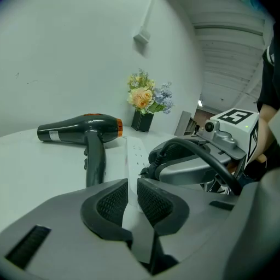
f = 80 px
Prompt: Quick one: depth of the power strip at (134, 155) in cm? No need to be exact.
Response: 19

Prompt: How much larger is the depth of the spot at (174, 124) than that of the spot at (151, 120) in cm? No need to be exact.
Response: 64

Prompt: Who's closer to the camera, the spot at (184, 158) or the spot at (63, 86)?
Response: spot at (184, 158)

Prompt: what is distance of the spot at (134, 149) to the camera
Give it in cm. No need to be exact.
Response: 21

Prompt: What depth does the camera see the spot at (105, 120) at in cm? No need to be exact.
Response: 20

